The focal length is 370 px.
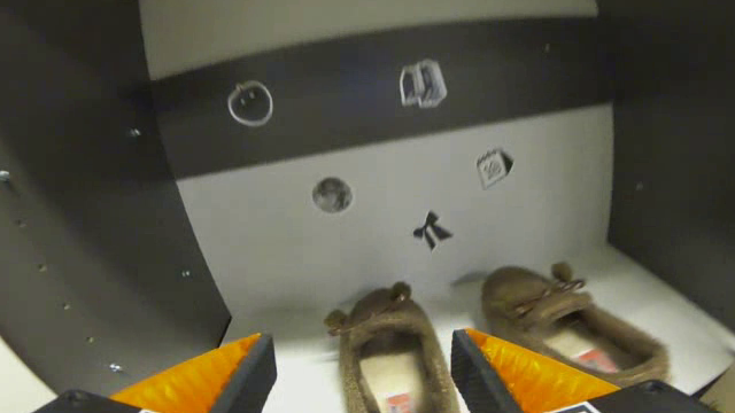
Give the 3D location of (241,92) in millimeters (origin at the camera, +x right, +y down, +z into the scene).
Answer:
(-119, -120, 315)

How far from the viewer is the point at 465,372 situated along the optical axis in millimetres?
125

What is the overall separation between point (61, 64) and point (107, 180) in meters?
0.106

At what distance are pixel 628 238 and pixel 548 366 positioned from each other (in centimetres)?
35.9

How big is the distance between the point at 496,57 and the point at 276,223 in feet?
0.967

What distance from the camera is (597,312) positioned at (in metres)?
0.238

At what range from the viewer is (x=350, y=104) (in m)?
0.329

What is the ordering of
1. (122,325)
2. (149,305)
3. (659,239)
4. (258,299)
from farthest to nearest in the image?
1. (258,299)
2. (659,239)
3. (149,305)
4. (122,325)

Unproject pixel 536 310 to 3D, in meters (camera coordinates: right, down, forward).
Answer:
(0.127, 0.092, 0.246)

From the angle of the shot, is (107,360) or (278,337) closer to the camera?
(107,360)

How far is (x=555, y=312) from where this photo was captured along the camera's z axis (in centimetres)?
23.4

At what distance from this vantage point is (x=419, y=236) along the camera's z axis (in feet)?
1.272

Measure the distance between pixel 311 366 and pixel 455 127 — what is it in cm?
30.0

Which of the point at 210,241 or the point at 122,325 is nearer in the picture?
the point at 122,325

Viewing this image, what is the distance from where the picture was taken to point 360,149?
346mm

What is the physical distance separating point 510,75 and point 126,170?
37.3cm

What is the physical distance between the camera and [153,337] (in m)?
0.246

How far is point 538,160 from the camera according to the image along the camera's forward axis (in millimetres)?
365

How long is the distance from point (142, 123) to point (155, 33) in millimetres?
107

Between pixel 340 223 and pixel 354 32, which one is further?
pixel 340 223

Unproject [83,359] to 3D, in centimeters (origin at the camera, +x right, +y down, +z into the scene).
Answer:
(-17.4, 11.6, 15.8)

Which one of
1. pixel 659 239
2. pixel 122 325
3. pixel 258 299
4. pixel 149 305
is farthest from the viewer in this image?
pixel 258 299

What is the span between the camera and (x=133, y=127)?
27.0cm
